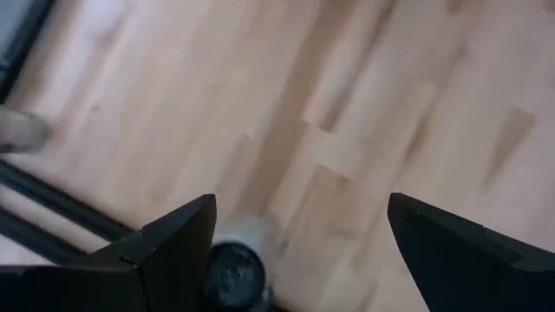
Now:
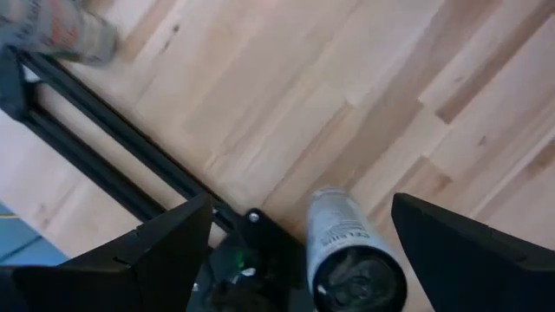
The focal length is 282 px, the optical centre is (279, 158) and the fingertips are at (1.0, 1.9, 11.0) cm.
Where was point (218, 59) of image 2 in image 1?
[134, 122]
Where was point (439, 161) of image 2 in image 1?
[333, 165]
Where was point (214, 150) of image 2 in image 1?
[143, 200]
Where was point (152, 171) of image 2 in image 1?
[90, 231]
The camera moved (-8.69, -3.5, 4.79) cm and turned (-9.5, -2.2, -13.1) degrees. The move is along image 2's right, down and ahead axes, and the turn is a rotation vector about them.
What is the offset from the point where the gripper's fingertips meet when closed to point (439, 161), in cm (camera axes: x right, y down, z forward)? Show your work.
Match in image 1: (333, 165)
Lens distortion: small
Without the rotation = (333, 165) rotated by (9.5, 2.2, 13.1) degrees = (347, 132)
Parallax in x = 347 - 439 = -92 px
Pixels from centre = 347 - 279 = 68 px
Depth = (focal length × move right - pixels from centre × move ahead) / parallax = (282 × (-8.69) - 68 × 4.79) / (-92) = (-2450.58 - 325.72) / (-92) = -2776.3 / (-92) = 30.2 cm
Right of the camera ≈ 17.3 cm
Down from the camera ≈ 0.3 cm
Offset = (right, down, depth) - fingertips = (17.3, 0.3, 30.2) - (1.0, 1.9, 11.0) = (16.3, -1.6, 19.2) cm
Between the fingers? no
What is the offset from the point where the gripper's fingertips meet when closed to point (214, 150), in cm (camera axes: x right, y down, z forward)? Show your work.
Match in image 1: (143, 200)
Lens distortion: small
Without the rotation = (143, 200) rotated by (9.5, 2.2, 13.1) degrees = (156, 123)
Parallax in x = 156 - 214 = -58 px
Pixels from centre = 156 - 279 = -123 px
Depth = (focal length × move right - pixels from centre × move ahead) / parallax = (282 × (-8.69) - (-123) × 4.79) / (-58) = (-2450.58 - (-589.17)) / (-58) = -1861.41 / (-58) = 32.1 cm
Right of the camera = (x - centre x) × depth / focal length = (214 - 279) × 32.1 / 282 = -7.4 cm
Down from the camera = (y - centre y) × depth / focal length = (150 - 158) × 32.1 / 282 = -0.9 cm
Offset = (right, down, depth) - fingertips = (-7.4, -0.9, 32.1) - (1.0, 1.9, 11.0) = (-8.4, -2.8, 21.1) cm
Between the fingers? no
